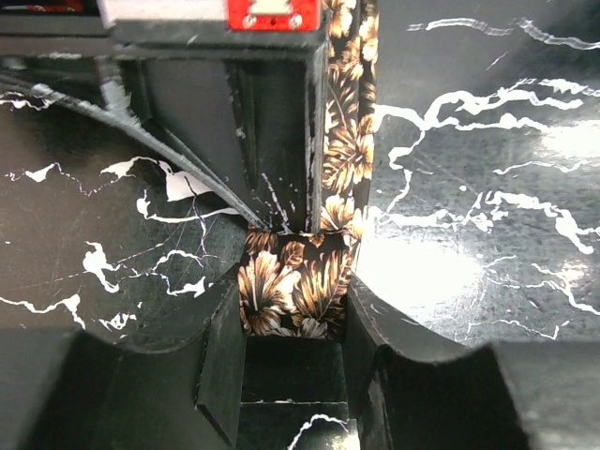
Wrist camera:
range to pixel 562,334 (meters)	0.16
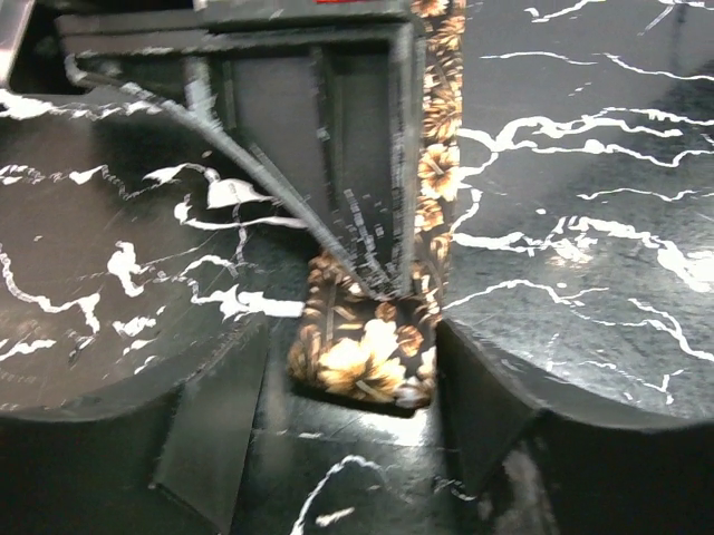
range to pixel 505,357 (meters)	0.11
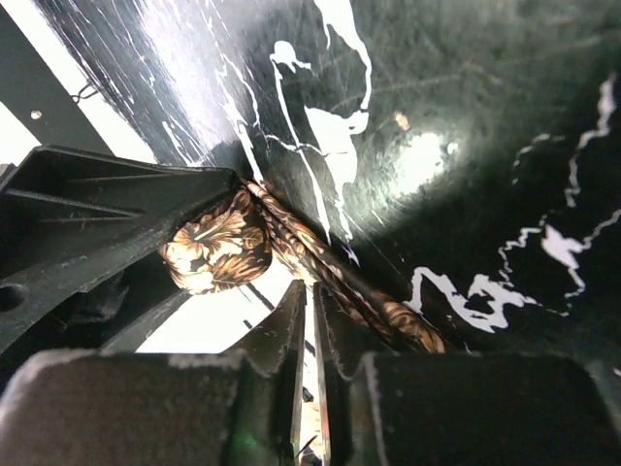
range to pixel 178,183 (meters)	0.14
